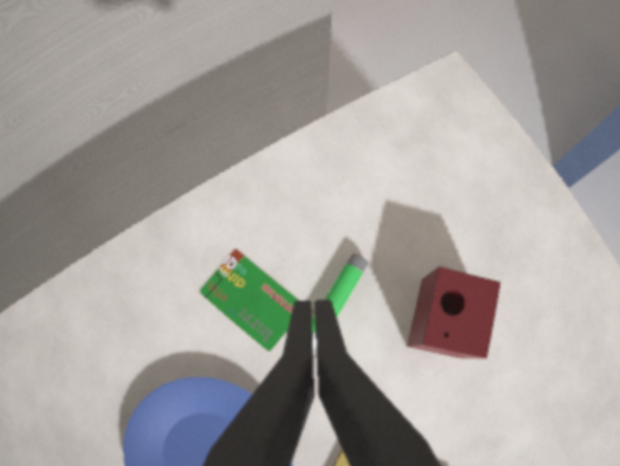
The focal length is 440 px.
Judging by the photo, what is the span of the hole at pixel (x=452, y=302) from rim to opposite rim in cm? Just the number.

2

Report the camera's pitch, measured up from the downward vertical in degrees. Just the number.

16

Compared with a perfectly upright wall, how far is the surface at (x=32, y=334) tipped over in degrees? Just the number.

90

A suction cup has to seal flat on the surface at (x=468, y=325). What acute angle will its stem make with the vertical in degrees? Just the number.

0

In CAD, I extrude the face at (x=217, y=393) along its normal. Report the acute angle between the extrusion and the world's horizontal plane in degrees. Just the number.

66

